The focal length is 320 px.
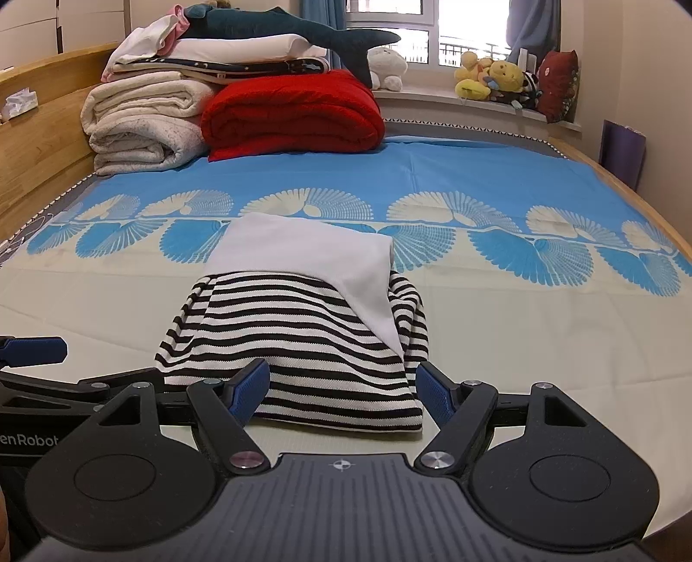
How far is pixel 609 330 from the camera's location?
1.184 feet

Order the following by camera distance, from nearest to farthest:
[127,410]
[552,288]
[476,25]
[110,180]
[127,410], [552,288], [110,180], [476,25]

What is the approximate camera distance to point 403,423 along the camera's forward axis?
0.905 feet

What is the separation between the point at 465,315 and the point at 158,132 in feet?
3.53

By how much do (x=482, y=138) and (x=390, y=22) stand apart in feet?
4.40

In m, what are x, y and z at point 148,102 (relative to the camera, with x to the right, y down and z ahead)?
(-0.693, -0.675, 0.877)

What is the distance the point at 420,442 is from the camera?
272 millimetres

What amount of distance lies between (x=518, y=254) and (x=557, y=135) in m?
1.19

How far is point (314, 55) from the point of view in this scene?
2.960ft

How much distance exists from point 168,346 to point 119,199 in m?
0.80

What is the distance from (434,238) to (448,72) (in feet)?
5.60

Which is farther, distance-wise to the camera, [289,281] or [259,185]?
[259,185]

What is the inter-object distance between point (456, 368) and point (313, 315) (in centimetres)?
16.9

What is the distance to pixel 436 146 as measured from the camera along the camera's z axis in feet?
3.29

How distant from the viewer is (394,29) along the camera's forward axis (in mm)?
1685

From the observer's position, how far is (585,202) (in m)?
0.70

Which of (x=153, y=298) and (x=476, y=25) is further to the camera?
(x=476, y=25)

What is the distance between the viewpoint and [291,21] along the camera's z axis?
85.8cm

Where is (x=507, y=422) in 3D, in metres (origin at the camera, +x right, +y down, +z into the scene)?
(0.048, 0.038, 0.079)

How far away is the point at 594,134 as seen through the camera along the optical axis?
40.68 inches

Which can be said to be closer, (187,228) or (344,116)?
(187,228)

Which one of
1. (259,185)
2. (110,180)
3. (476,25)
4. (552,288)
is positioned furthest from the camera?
(476,25)

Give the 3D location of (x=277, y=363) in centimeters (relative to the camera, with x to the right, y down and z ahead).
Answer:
(-5.7, 6.6, 28.1)
